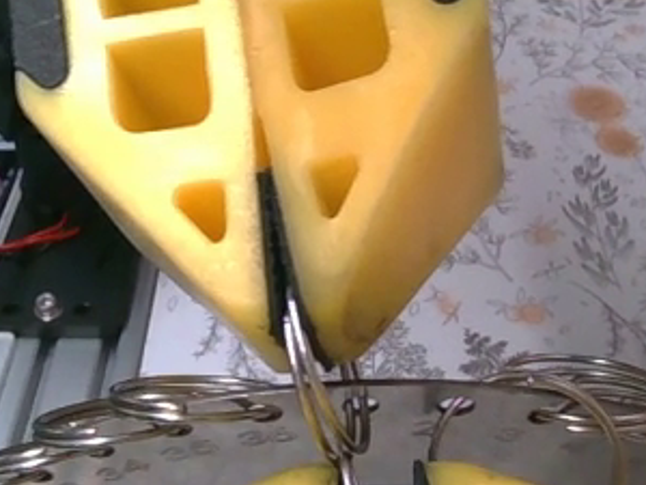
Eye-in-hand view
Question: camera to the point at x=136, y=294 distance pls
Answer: Around 44.3 cm

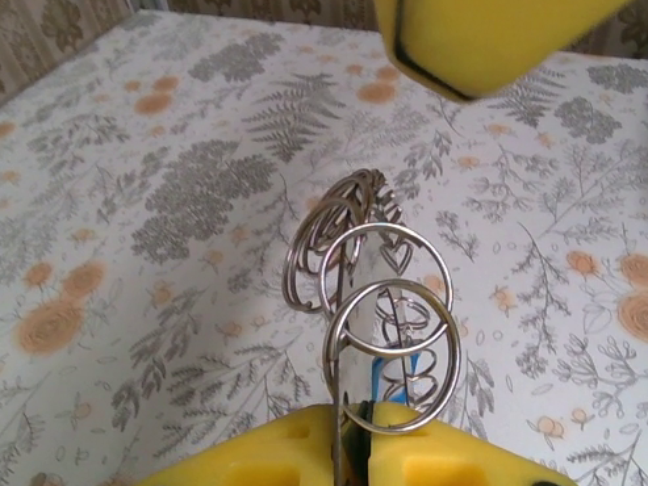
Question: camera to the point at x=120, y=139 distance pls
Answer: Around 51.1 cm

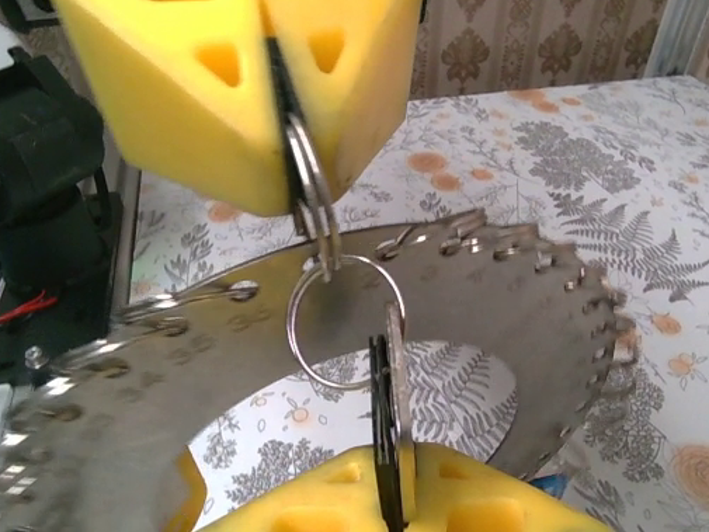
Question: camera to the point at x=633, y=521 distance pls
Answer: Around 26.7 cm

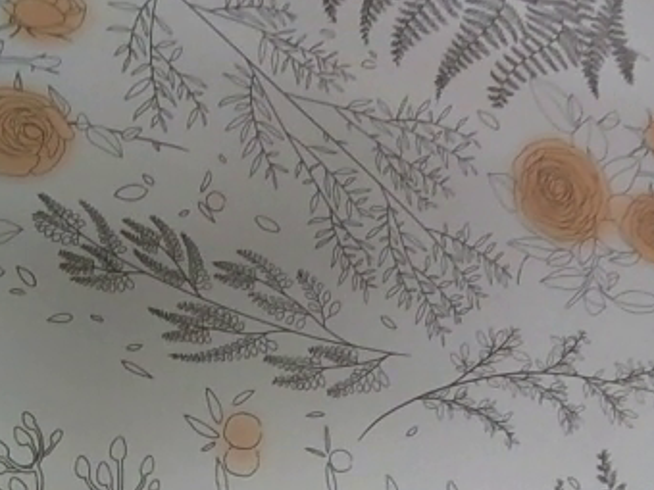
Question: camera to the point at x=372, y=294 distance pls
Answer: Around 23.2 cm

